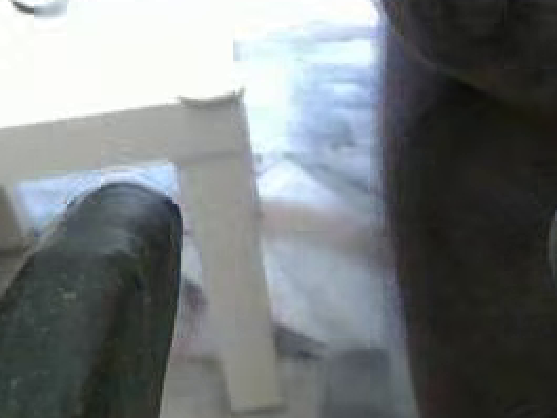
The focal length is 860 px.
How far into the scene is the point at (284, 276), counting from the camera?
915 millimeters
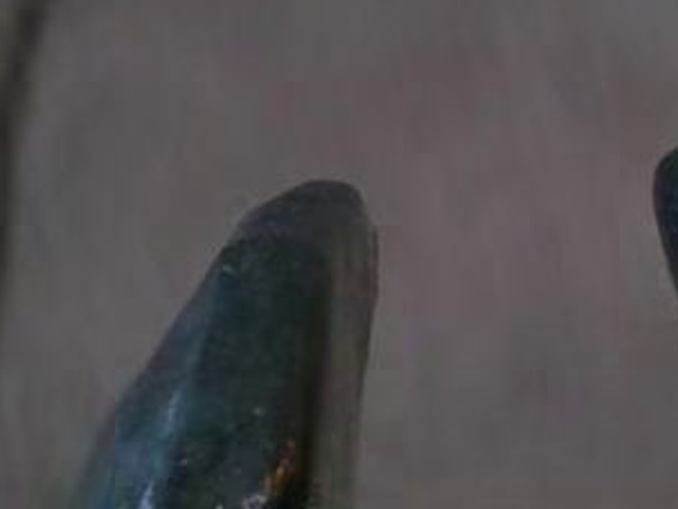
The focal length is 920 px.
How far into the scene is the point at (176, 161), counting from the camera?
351 millimeters
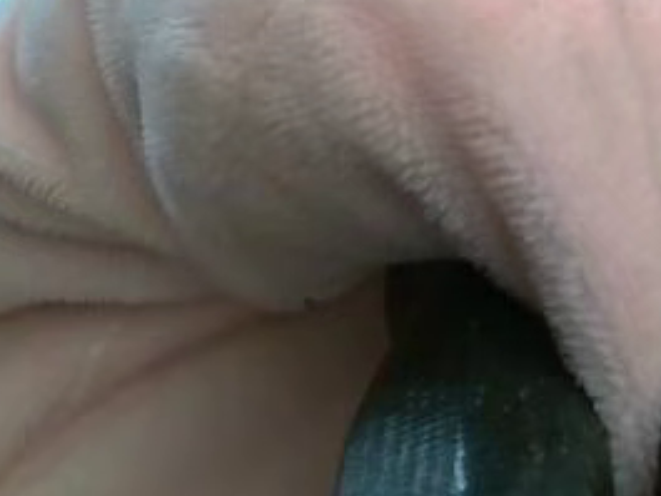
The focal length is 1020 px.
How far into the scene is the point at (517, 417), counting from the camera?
57 millimeters
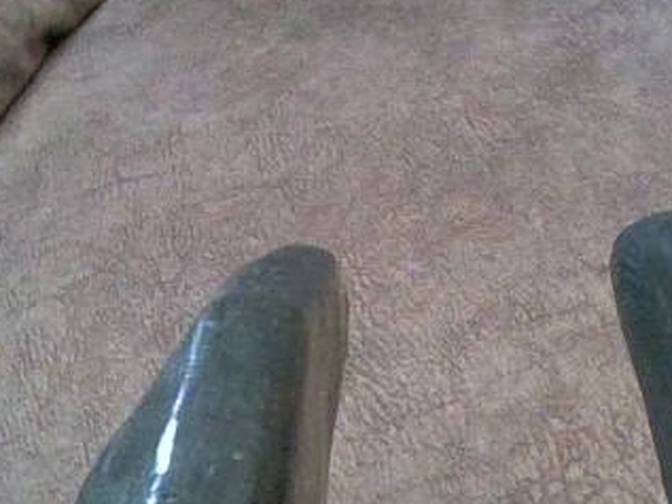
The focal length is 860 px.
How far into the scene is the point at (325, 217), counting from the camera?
260 millimeters
